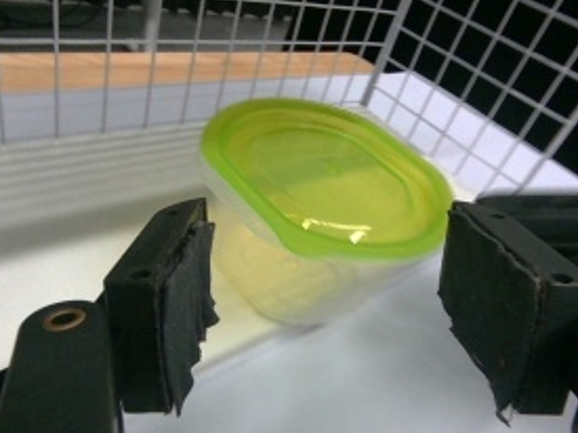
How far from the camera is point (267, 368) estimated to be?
0.20m

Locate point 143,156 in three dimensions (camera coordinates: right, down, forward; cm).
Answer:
(-8.2, -3.4, 25.7)

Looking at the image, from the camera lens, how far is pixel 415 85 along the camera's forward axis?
51.7 centimetres

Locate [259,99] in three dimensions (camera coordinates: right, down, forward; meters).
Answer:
(-0.013, -0.053, 0.206)

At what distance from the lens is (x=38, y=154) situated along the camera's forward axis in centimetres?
23.2

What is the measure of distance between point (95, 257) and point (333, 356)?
11.5cm

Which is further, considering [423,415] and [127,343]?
[423,415]

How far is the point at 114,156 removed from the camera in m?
0.25

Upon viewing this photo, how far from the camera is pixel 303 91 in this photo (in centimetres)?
38.6

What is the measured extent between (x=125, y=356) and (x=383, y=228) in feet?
0.41

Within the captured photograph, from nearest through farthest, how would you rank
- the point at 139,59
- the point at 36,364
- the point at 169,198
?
the point at 36,364, the point at 169,198, the point at 139,59

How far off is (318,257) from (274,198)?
47 mm

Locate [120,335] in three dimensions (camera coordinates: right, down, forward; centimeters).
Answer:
(-2.7, 1.9, 7.3)

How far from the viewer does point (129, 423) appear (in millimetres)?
162

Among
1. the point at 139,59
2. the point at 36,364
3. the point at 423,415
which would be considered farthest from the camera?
the point at 139,59

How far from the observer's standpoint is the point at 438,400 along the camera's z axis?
0.684 ft

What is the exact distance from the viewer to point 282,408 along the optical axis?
18.3cm

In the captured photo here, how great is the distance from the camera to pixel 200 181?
25.5 centimetres

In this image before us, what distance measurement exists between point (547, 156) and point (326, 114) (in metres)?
0.18

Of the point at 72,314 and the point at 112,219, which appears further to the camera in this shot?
the point at 112,219

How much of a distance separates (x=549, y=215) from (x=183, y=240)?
0.14 m

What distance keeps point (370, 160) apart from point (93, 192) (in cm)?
13.6
